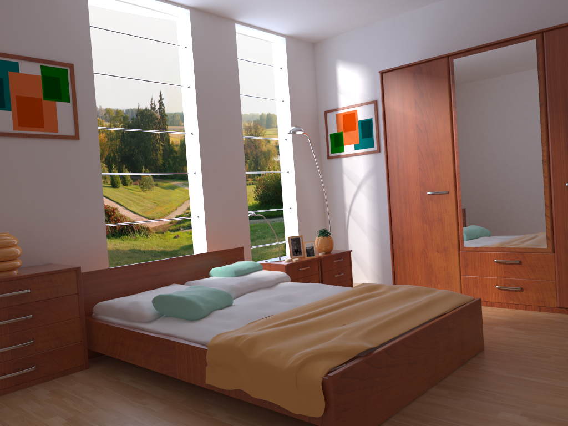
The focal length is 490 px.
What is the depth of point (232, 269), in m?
3.70
